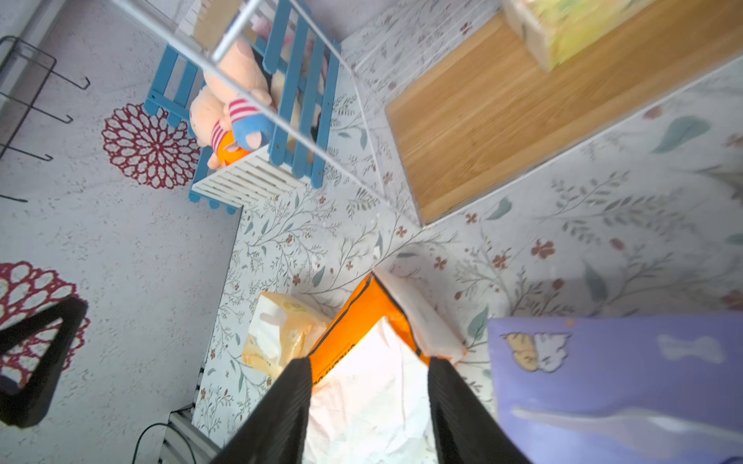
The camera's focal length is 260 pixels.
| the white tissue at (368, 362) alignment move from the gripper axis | Left 1 mm; down 107 mm |
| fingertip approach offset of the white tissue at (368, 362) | 88 mm |
